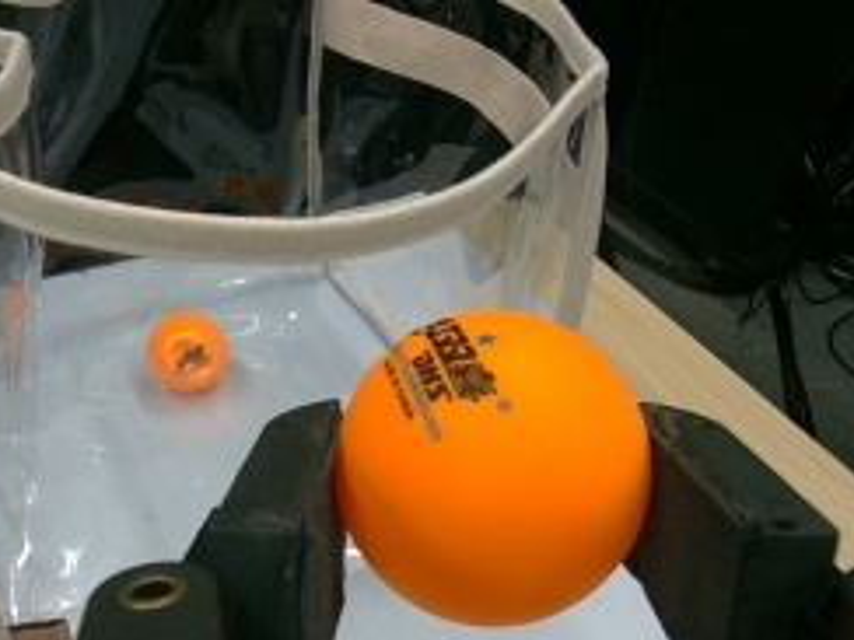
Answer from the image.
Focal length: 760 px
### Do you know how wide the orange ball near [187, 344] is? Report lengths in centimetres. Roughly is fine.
4 centimetres.

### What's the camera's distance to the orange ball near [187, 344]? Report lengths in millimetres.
381 millimetres.

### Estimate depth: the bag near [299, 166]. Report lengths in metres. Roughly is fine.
0.43 metres.

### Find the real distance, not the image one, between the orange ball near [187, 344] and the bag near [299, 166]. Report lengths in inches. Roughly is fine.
5 inches.

